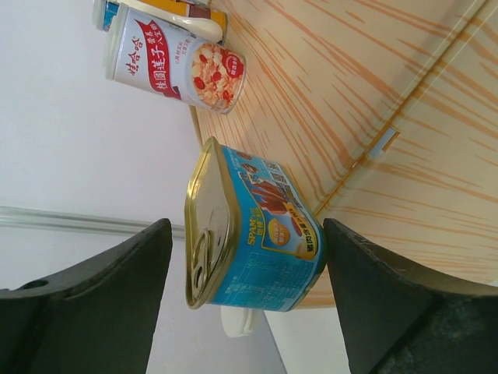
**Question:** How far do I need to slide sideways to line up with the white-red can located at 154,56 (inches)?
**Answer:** Left 3.2 inches

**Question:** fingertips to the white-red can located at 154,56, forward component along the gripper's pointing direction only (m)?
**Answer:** 0.171 meters

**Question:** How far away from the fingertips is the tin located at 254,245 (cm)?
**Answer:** 2.0 centimeters

